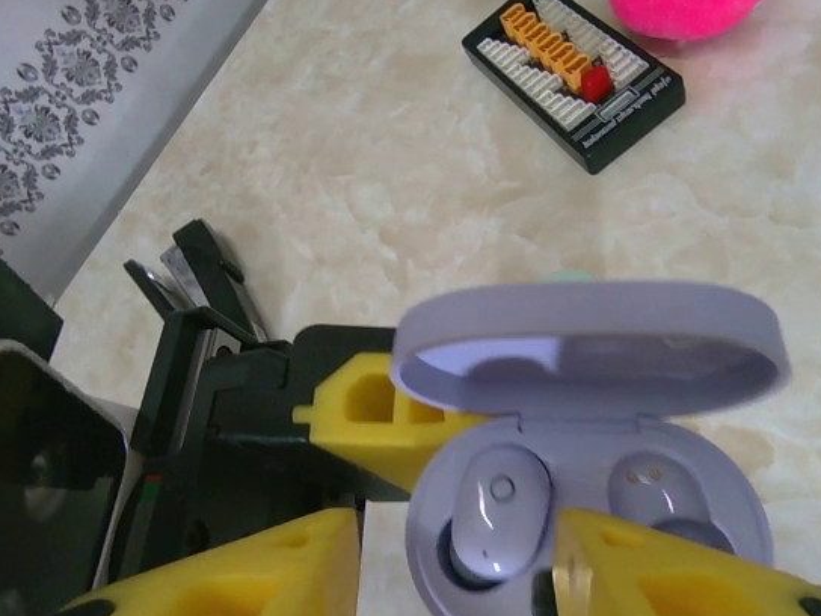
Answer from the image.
What's the camera depth reading for the lilac bud seen at (500, 514) (m)? Number only. 0.10
Say the depth of the open case seen at (720, 506). (Unit: m) Number only. 0.09
Is the lilac bud seen at (500, 514) more than 0.03 meters wide, edge to edge? no
Please determine how far apart the lilac bud seen at (500, 514) and the open case seen at (720, 506) are. (Unit: m) Number only. 0.04
